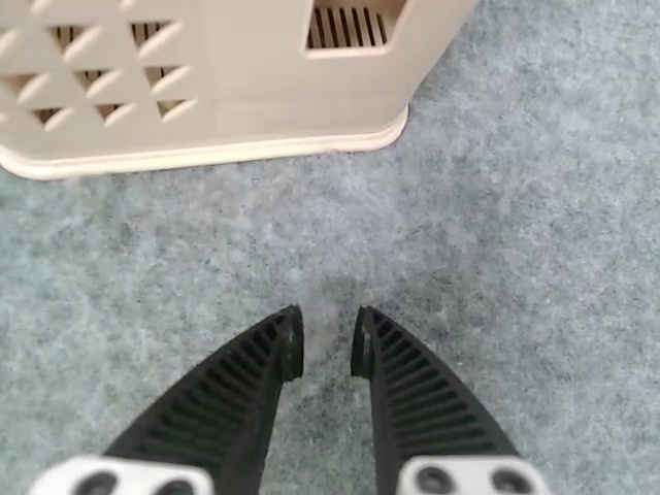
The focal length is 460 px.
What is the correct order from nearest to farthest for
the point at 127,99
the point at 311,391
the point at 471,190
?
the point at 127,99 < the point at 311,391 < the point at 471,190

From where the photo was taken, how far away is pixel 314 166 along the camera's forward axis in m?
0.165

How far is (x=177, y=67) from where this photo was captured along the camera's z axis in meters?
0.111

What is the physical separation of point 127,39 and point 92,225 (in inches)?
2.73

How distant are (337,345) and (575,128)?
5.24 inches

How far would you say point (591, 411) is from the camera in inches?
6.41

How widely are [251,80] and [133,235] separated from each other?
6.4 cm

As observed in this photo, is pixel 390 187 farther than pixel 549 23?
No

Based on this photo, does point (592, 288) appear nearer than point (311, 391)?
No

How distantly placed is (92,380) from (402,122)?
0.133 metres

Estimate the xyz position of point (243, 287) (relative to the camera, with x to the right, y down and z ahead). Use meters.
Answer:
(-0.031, 0.013, 0.151)

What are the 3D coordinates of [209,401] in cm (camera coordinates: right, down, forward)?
(-2.6, 3.0, 9.3)

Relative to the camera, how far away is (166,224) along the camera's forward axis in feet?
0.496

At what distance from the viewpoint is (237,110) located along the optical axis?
0.441 feet

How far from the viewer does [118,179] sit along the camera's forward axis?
0.152m

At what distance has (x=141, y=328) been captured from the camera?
142 mm

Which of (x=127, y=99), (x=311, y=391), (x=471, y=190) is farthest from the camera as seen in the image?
(x=471, y=190)

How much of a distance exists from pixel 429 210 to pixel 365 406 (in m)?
0.072

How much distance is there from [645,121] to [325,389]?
17.6 centimetres

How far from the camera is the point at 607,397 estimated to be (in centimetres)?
16.5

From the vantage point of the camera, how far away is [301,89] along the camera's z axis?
129 mm

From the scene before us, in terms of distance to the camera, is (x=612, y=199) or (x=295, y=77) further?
(x=612, y=199)

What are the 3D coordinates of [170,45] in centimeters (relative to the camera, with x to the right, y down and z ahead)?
(-3.7, -4.4, 10.2)
